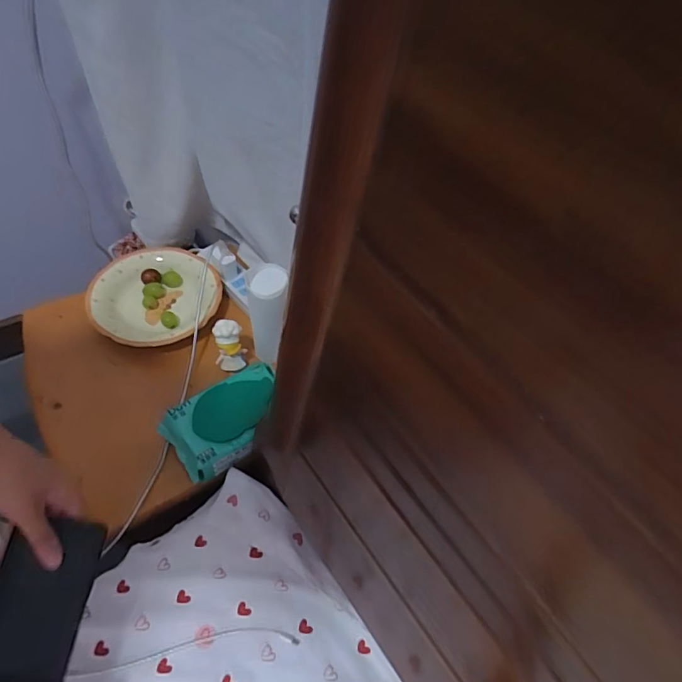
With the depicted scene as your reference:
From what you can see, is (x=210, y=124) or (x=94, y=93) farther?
(x=94, y=93)

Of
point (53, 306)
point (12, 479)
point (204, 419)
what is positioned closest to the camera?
point (12, 479)

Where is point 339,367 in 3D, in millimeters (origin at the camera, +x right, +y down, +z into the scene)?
(-1, 17, 292)

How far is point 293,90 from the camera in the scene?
494 millimetres

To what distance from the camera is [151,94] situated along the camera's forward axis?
637 millimetres

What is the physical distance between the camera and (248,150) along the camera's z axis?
0.617 meters

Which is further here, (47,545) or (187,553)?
(187,553)

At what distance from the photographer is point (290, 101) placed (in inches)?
19.92

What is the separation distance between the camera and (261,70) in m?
0.499

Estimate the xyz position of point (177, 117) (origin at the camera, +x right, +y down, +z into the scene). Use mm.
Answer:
(-235, -322, 648)

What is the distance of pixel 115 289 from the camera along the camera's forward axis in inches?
29.56

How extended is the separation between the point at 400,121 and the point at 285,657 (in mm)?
523

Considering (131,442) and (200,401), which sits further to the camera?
(131,442)

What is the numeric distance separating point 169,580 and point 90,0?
0.721m

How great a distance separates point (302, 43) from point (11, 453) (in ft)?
1.541

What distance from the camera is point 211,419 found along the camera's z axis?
1.946 feet

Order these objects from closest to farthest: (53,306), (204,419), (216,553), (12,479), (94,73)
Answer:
(12,479), (216,553), (204,419), (94,73), (53,306)

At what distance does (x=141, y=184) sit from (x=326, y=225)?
67.7 centimetres

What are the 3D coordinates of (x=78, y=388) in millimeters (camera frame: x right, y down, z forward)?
(-392, 71, 671)

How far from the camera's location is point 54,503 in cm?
40.2

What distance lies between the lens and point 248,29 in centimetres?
47.2

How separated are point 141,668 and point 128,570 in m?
0.100

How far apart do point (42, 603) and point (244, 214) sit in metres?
0.672
